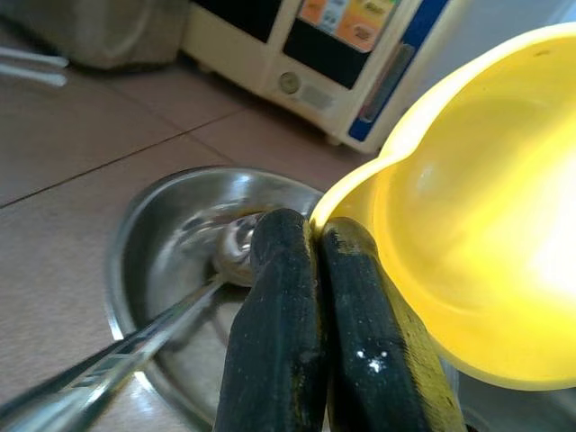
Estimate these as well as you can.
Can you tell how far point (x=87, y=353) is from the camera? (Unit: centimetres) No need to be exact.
Roughly 13 cm.

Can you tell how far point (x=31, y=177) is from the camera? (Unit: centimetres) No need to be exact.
Roughly 19 cm.

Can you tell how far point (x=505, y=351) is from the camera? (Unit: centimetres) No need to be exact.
Roughly 13 cm.

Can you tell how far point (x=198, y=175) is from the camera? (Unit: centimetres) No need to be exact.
Roughly 19 cm.

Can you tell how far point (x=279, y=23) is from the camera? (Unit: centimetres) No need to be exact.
Roughly 31 cm.

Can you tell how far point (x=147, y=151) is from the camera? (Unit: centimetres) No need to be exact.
Roughly 24 cm.

